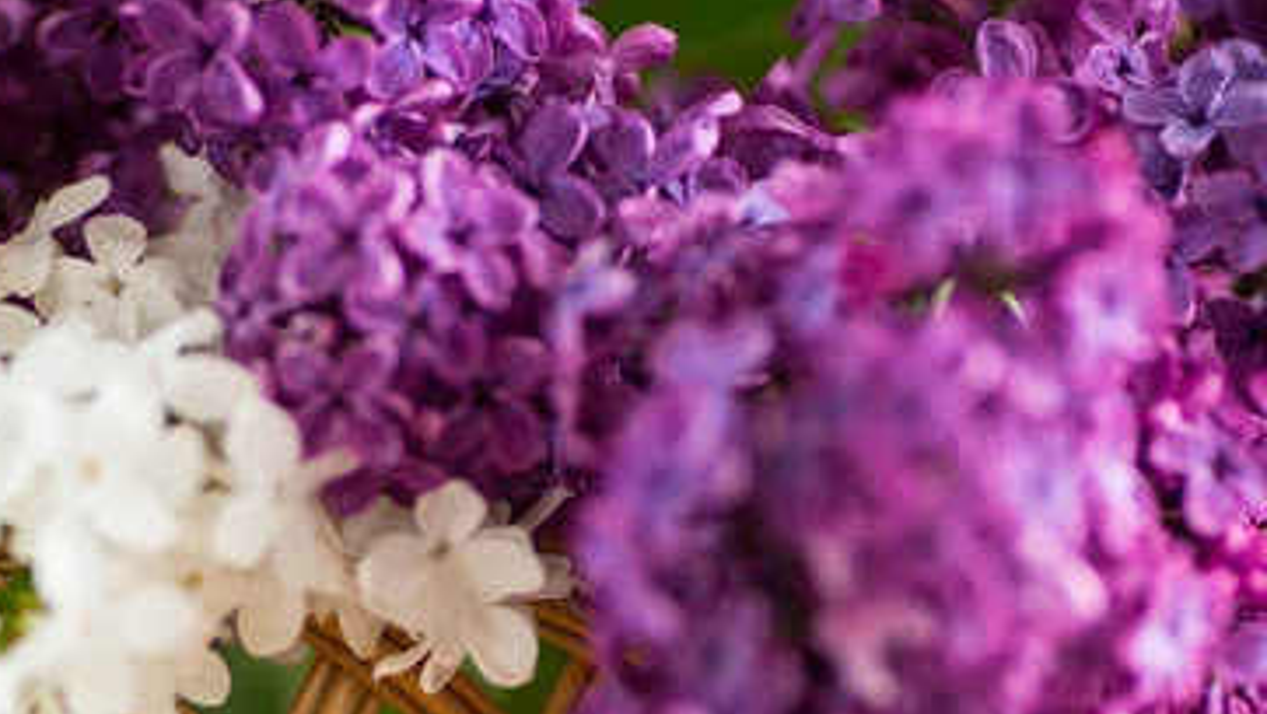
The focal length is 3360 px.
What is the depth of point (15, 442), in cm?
39.7
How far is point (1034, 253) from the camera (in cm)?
37.7
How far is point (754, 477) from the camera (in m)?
0.368
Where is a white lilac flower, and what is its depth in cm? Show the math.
Position in the image: (456, 589)
Edge pixels: (418, 502), (509, 687)
Apparent span = √((509 − 418)² + (687 − 502)²) = 206 px
Actual span ≈ 2.5 cm
Depth = focal length × actual span / apparent span = 3360 × 2.5 / 206 = 40.8 cm
